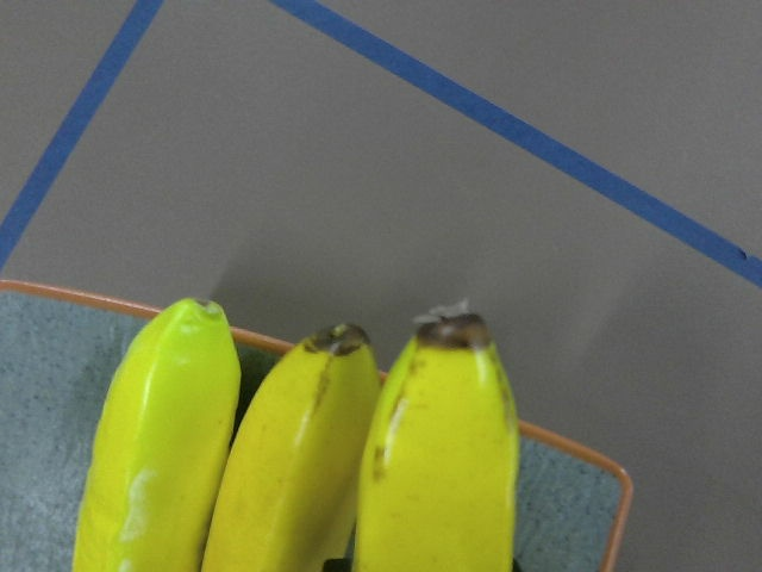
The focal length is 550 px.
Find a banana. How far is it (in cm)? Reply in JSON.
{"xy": [441, 458], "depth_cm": 10.7}
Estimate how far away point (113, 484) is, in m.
0.142
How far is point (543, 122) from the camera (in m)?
0.232
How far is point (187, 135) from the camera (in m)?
0.234
